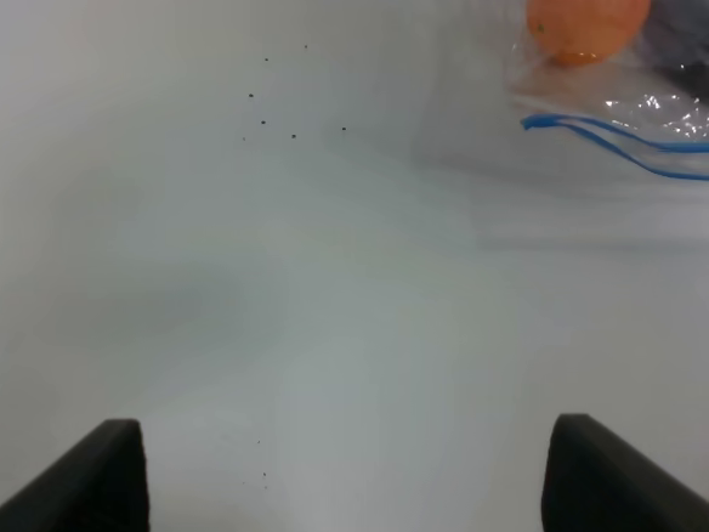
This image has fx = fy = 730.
Input: How long is a straight line from the fingertips to the blue strip at (537, 122)?
A. 802 mm B. 413 mm C. 213 mm D. 1556 mm
Output: B. 413 mm
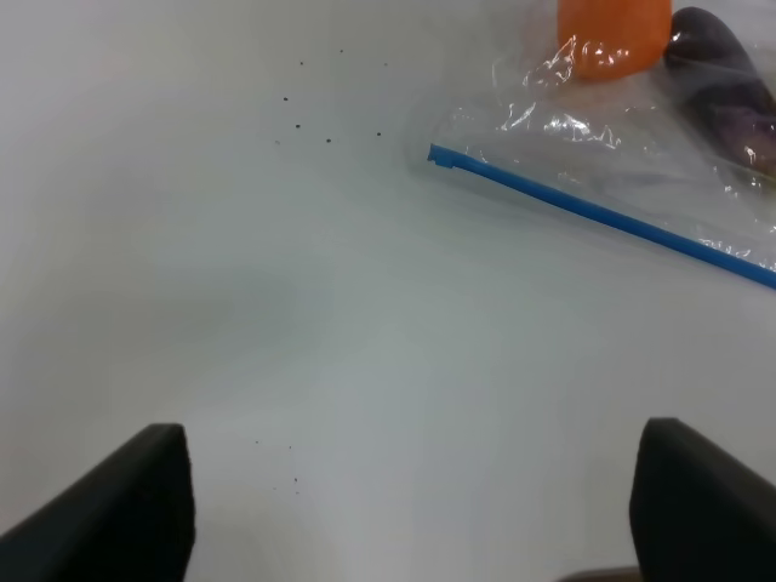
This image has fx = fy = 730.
Input: How long is a straight line from the fingertips to the orange fruit?
A. 753 mm B. 1296 mm C. 2228 mm D. 438 mm
Output: D. 438 mm
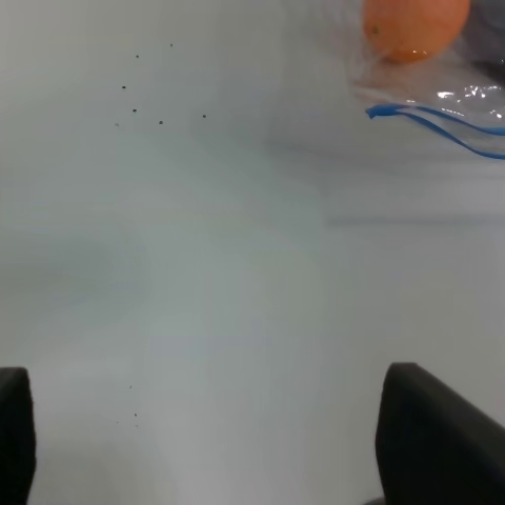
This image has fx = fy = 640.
Input: How long is a straight line from the fingertips to the blue strip at (386, 109)?
A. 210 mm B. 419 mm
Output: B. 419 mm
